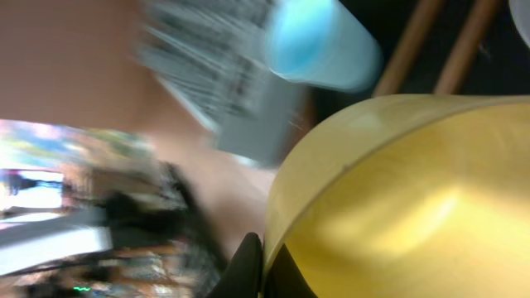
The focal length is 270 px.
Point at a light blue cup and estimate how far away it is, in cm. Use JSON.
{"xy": [325, 55], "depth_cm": 20.5}
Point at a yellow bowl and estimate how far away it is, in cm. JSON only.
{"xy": [398, 212], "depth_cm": 13.6}
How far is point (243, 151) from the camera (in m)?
0.33
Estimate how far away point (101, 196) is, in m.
0.47
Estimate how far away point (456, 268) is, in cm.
12.5
